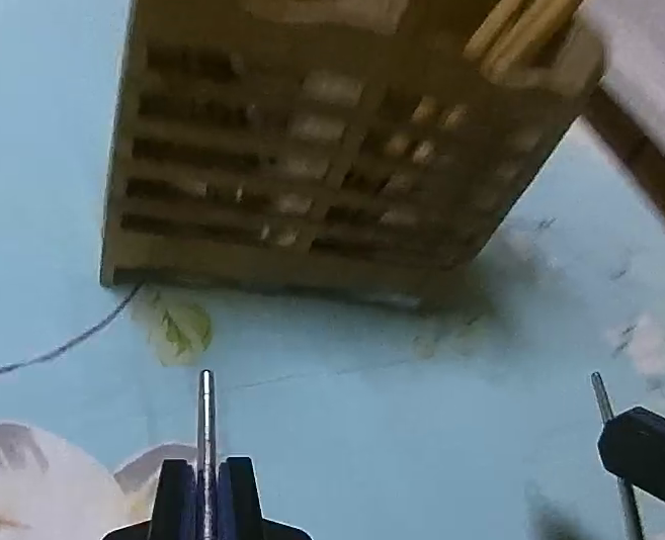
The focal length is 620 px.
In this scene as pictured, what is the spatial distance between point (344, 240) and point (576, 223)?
213 millimetres

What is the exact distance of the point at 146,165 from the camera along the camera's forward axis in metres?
0.179

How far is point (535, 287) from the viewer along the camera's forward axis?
12.17 inches

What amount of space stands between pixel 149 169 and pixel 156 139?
0.47 inches

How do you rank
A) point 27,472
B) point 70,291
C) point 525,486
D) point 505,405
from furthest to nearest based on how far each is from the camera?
point 505,405 → point 525,486 → point 70,291 → point 27,472

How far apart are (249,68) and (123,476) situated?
0.121m

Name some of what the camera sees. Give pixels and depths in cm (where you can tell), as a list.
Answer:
- thin metal utensil handle (206, 425)
- tan slatted utensil holder (331, 142): 18.8 cm

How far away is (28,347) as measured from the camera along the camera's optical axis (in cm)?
18.0

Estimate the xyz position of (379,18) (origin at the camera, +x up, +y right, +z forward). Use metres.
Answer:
(0.067, 0.015, 0.159)

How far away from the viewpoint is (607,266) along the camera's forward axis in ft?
1.168

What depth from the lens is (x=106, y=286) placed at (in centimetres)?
20.9

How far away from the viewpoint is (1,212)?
0.212 m

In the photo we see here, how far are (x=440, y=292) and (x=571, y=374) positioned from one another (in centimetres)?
7.5

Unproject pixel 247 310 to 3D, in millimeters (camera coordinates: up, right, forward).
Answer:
(-15, -31, 226)

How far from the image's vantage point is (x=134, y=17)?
0.468 ft

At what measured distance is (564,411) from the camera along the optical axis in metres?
0.258

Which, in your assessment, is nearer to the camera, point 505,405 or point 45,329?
point 45,329

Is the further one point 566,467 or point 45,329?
point 566,467
